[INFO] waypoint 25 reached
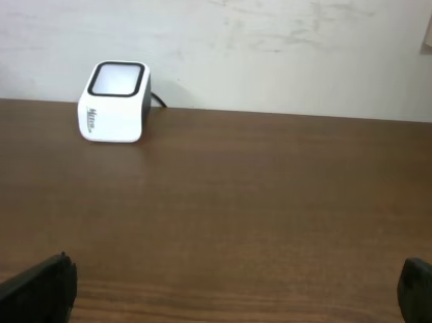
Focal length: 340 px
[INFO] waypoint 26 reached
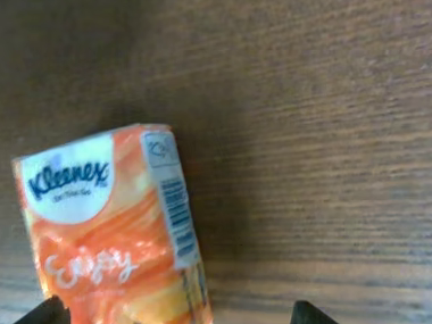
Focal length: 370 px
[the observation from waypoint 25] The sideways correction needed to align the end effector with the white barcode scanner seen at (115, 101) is 173 mm left.
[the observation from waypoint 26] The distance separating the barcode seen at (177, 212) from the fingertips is 35 mm.
